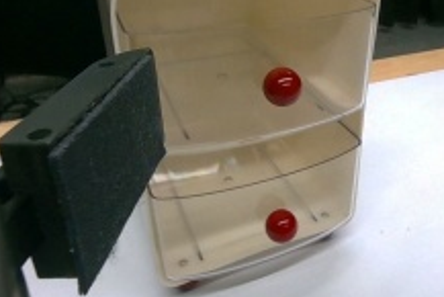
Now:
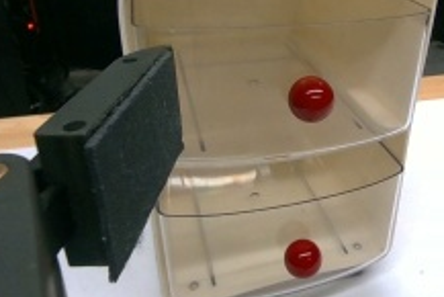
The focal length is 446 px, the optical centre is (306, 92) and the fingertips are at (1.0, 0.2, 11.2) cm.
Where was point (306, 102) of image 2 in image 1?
[278, 90]
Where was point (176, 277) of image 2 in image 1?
[167, 256]
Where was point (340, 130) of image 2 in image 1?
[303, 112]
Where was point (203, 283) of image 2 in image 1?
[191, 259]
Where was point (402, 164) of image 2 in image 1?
[359, 138]
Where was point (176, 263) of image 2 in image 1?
[166, 243]
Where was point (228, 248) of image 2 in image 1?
[208, 228]
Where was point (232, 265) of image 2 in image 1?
[215, 241]
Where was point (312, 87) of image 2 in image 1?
[282, 76]
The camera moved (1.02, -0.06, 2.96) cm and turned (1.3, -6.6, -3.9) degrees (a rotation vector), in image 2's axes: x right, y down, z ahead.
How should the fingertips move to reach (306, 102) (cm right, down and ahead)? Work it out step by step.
Same point in image 1: (278, 90)
Lens distortion: small
With the camera's turn undone = (278, 90) rotated by (-1.3, 6.6, 3.9) degrees = (329, 100)
Disparity in x = 329 - 306 = 23 px
Pixels from centre = 329 - 306 = 23 px
Depth = (focal length * move right - pixels from centre * move ahead) / disparity = (446 * 1.02 - 23 * 2.96) / 23 = (454.92 - 68.08) / 23 = 386.84 / 23 = 16.8 cm
Right of the camera = (x - centre x) * depth / focal length = (306 - 306) * 16.8 / 446 = 0.0 cm
Down from the camera = (y - centre y) * depth / focal length = (102 - 92) * 16.8 / 446 = 0.4 cm
Offset = (right, down, depth) - fingertips = (0.0, 0.4, 16.8) - (1.0, 0.2, 11.2) = (-1.0, 0.2, 5.6) cm
Would closing now pinch that exact spot? no
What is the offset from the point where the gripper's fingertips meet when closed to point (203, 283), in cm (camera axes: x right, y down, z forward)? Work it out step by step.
Same point in image 1: (191, 259)
Lens distortion: small
With the camera's turn undone = (191, 259) rotated by (-1.3, 6.6, 3.9) degrees = (233, 260)
Disparity in x = 233 - 203 = 30 px
Pixels from centre = 233 - 306 = -73 px
Depth = (focal length * move right - pixels from centre * move ahead) / disparity = (446 * 1.02 - (-73) * 2.96) / 30 = (454.92 - (-216.08)) / 30 = 671 / 30 = 22.4 cm
Right of the camera = (x - centre x) * depth / focal length = (203 - 306) * 22.4 / 446 = -5.2 cm
Down from the camera = (y - centre y) * depth / focal length = (283 - 92) * 22.4 / 446 = 9.6 cm
Offset = (right, down, depth) - fingertips = (-5.2, 9.6, 22.4) - (1.0, 0.2, 11.2) = (-6.2, 9.4, 11.2) cm
Would closing now pinch that exact spot? no
